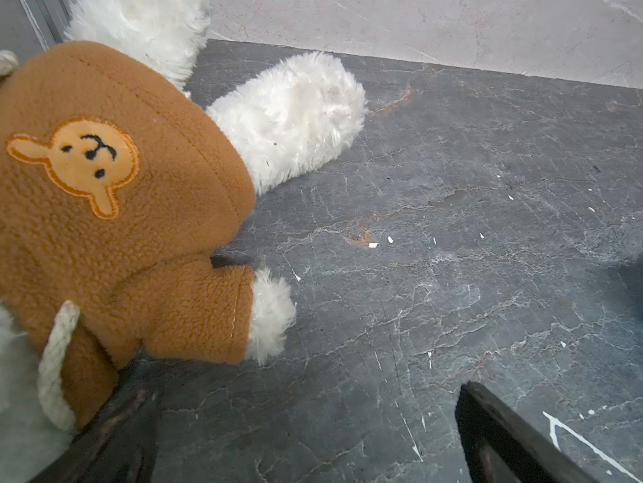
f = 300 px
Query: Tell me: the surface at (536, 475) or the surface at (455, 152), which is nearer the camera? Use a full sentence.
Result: Between the surface at (536, 475) and the surface at (455, 152), the one closer to the camera is the surface at (536, 475).
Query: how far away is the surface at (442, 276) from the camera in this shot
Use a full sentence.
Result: The depth of the surface at (442, 276) is 20.7 cm.
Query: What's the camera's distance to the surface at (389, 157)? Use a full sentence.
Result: From the lens, the surface at (389, 157) is about 27.1 cm away.
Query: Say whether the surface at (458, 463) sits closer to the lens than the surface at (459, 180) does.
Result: yep
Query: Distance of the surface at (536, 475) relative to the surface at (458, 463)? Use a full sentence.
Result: distance from the surface at (458, 463) to the surface at (536, 475) is roughly 10.6 cm
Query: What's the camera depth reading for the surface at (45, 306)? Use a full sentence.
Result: The distance between the lens and the surface at (45, 306) is 9.8 cm.
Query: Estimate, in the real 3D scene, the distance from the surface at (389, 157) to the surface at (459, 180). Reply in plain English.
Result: Straight-line distance, the surface at (389, 157) to the surface at (459, 180): 6.3 cm.
